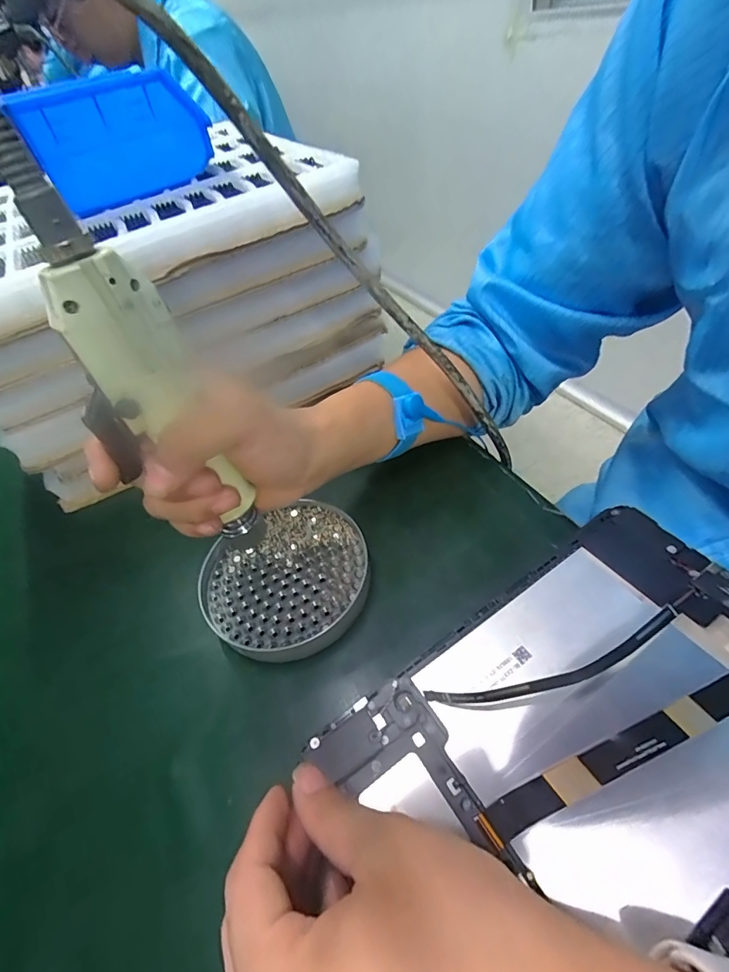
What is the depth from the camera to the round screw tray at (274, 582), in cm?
30.5
